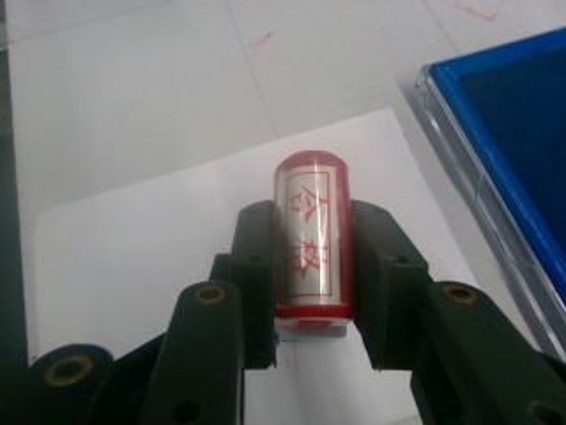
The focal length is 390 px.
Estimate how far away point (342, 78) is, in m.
0.170
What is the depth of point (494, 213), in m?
0.136
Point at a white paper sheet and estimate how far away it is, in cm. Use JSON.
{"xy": [128, 243], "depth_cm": 14.1}
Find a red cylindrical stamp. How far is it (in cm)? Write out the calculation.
Pixel: (312, 199)
Edge pixels: (311, 151), (315, 331)
Apparent size = sqrt((315 - 311)^2 + (331 - 151)^2) = 180 px
True size ≈ 4.5 cm
Depth = focal length * true size / apparent size = 390 * 4.5 / 180 = 9.8 cm
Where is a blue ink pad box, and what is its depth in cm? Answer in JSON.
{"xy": [536, 105], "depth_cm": 14.4}
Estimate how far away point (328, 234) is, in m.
0.093
